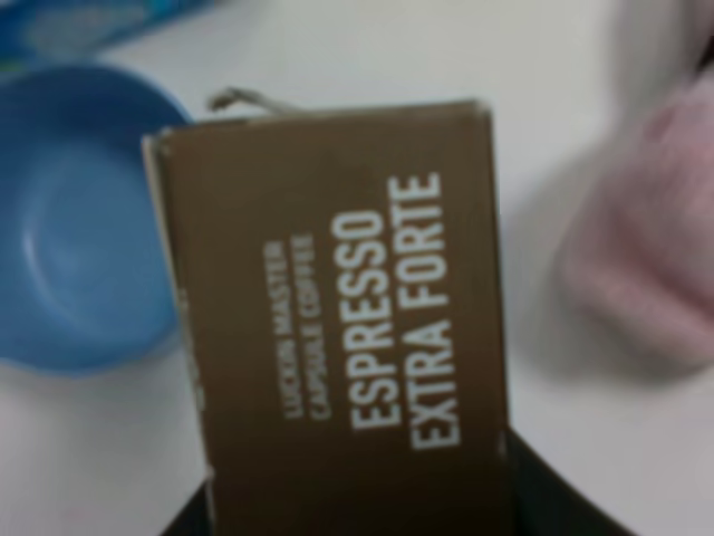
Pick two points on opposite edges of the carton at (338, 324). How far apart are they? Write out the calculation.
Actual size ≈ 3.5 cm
Opposite edges: (184, 334), (503, 315)
Size in pixels = √((503 − 184)² + (334 − 315)²) = 320 px
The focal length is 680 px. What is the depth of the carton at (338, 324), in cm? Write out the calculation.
Distance = focal length × actual size / size in pixels = 680 × 3.5 / 320 = 7.4 cm
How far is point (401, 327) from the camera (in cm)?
7.5
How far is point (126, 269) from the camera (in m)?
0.283
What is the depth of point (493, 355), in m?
0.077
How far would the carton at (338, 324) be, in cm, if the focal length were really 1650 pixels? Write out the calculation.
Distance = focal length × actual size / size in pixels = 1650 × 3.5 / 320 = 18.0 cm
